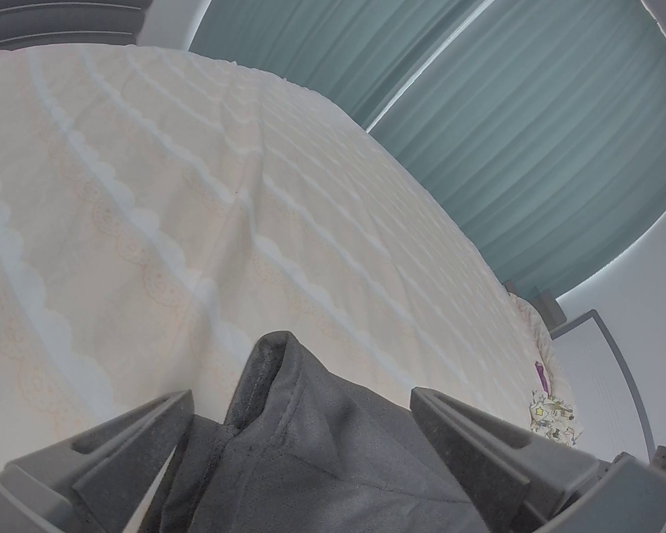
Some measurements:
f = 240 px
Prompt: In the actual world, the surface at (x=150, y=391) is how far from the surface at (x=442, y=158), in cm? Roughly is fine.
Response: That's roughly 159 centimeters.

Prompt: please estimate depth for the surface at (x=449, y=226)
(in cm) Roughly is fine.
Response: Around 91 centimeters.

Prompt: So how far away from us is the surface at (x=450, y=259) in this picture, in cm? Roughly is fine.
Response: Roughly 57 centimeters.

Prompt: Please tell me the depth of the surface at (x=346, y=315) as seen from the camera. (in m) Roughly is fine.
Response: Roughly 0.19 meters from the viewpoint.

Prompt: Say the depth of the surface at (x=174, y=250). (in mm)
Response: Around 123 millimeters.

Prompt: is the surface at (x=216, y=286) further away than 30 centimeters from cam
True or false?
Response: false

